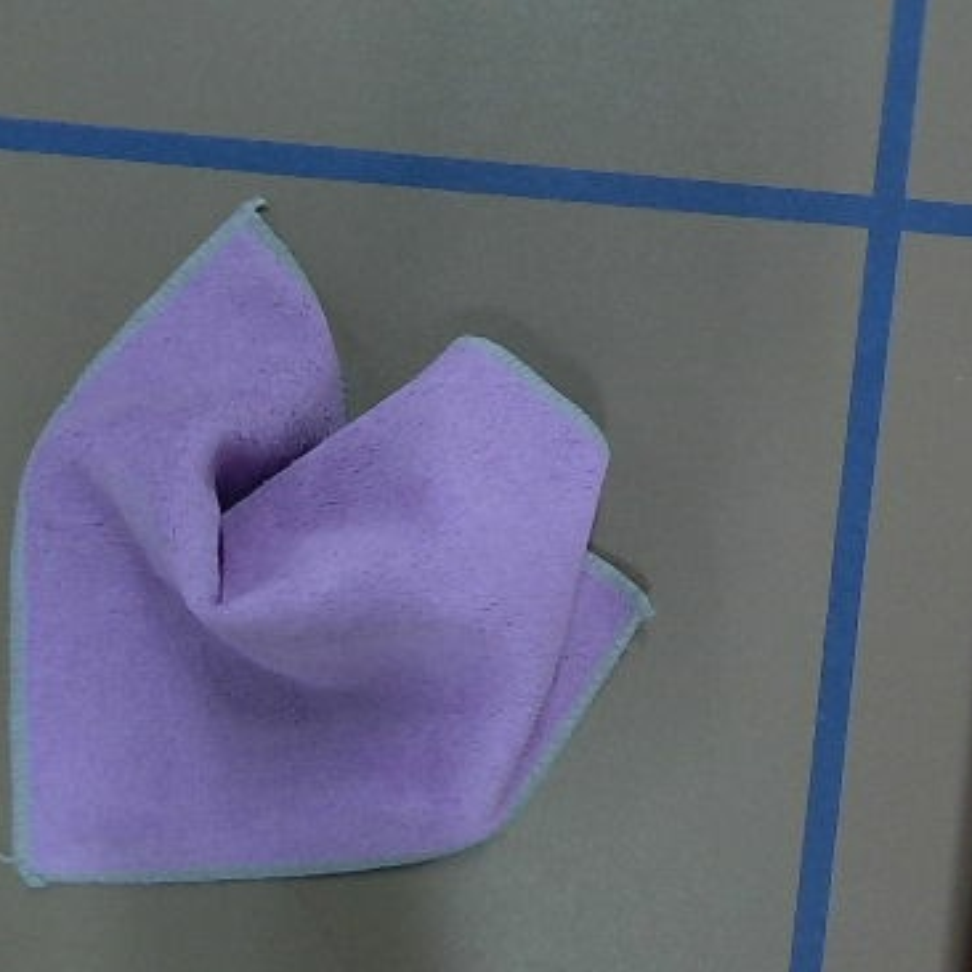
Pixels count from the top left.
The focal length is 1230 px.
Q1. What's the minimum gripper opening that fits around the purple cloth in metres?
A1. 0.184 m.

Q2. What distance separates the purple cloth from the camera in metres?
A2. 0.332 m.

